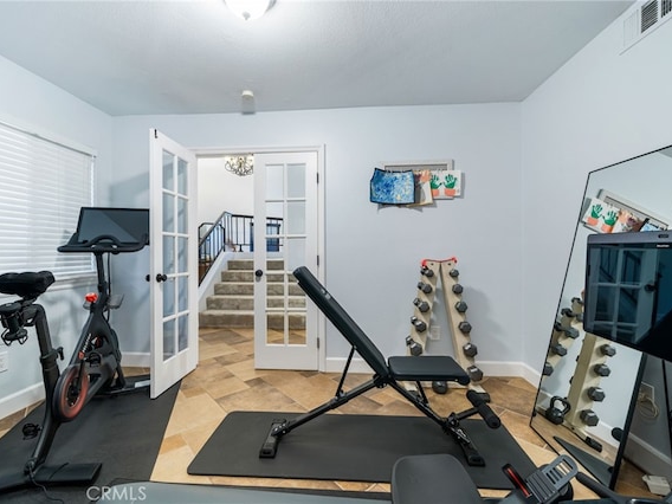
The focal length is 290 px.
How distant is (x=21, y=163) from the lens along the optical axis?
7.53 feet

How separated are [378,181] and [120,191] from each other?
2.64 meters

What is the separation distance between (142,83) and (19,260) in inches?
66.8

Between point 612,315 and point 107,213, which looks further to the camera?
point 107,213

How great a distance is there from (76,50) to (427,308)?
10.8 ft

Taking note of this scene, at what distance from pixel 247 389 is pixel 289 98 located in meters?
2.64

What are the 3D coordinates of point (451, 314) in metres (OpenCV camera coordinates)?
(1.02, 0.55, 2.61)

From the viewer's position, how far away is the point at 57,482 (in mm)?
1501

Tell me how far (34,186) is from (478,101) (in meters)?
3.89

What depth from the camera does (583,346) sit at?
72.1 inches

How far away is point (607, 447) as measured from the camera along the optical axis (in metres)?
1.57

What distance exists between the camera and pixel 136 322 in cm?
305

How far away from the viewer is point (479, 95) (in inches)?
105

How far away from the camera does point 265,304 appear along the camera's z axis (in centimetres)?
298

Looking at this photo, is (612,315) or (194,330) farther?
(194,330)

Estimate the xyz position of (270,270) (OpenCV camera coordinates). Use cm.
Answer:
(-67, 19, 302)

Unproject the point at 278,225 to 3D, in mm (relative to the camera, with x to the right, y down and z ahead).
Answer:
(-750, -348, 3870)

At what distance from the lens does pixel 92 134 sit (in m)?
2.89

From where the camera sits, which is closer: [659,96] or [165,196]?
[659,96]

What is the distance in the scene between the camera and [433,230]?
285 cm

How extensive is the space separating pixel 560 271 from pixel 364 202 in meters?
1.72

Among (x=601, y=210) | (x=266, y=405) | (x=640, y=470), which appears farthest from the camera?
(x=266, y=405)

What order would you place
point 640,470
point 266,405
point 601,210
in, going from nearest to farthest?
point 640,470, point 601,210, point 266,405
